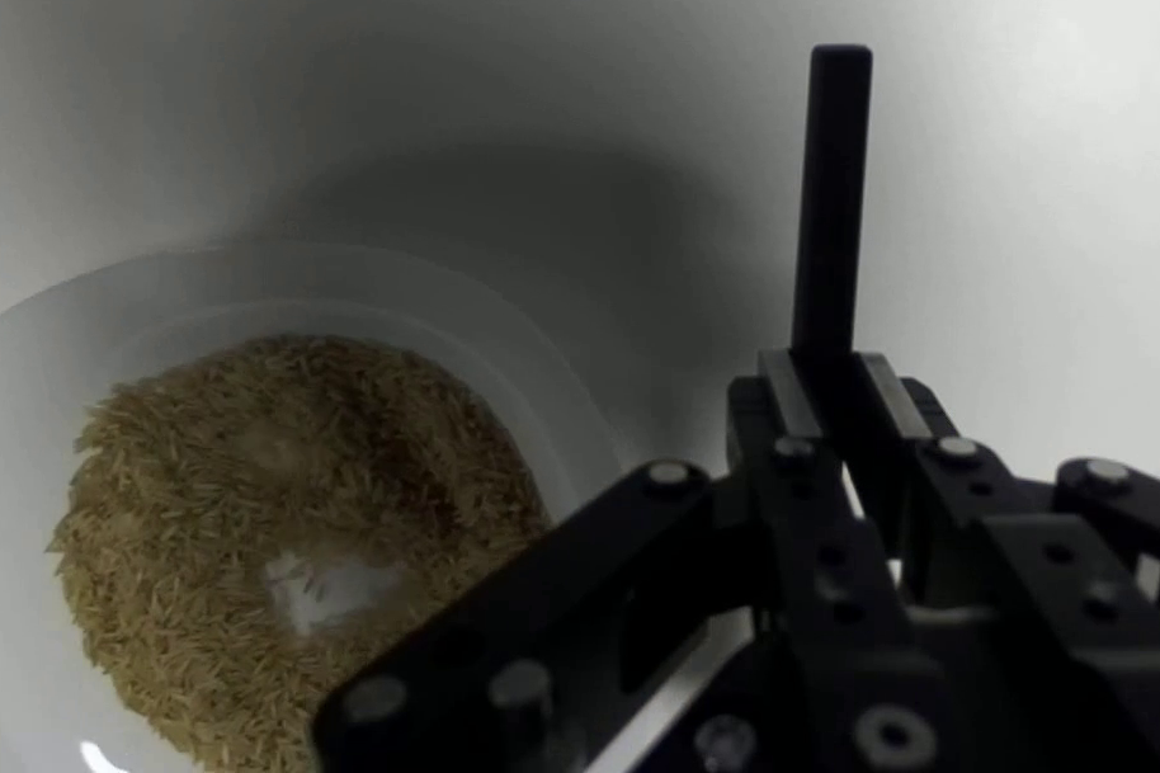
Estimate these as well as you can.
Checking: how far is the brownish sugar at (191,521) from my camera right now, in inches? About 11.5 in
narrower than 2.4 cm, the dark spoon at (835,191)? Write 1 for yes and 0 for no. 1
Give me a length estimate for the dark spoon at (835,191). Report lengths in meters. About 0.053 m
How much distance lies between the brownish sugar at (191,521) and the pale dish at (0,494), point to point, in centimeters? About 5.7 cm
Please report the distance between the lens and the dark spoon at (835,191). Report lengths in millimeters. About 159 mm
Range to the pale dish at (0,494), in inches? About 11.3 in
